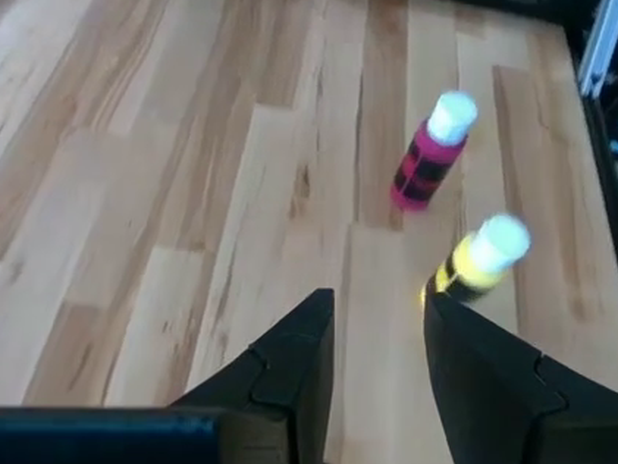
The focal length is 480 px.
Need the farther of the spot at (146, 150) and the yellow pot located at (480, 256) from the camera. the spot at (146, 150)
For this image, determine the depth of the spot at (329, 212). 0.363 meters
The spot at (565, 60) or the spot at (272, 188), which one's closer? the spot at (272, 188)
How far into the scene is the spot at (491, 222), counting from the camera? 0.256 meters
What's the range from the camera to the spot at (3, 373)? 0.283 meters
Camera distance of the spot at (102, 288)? 0.314 meters
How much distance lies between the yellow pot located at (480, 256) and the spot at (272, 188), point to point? 0.170 meters
